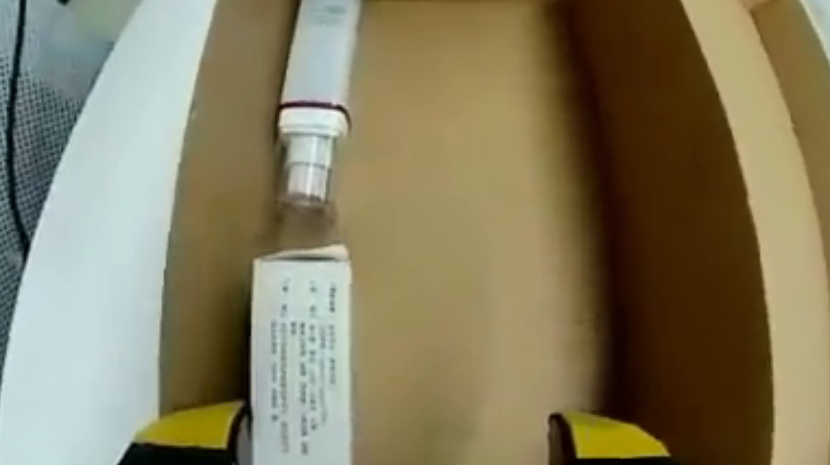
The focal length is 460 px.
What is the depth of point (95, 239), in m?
0.191
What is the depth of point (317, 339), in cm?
11.0
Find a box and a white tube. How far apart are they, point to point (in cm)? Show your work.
Box: pixel (601, 215), depth ≈ 19.2 cm
White tube: pixel (315, 118), depth ≈ 17.8 cm
Gap across the image ≈ 13.0 cm
Depth gap = 19.2 - 17.8 = 1.4 cm
Straight-line distance = √(gap across the image² + depth gap²) = √(13.0² + 1.4²) = 13.1 cm
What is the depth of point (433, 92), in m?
0.212
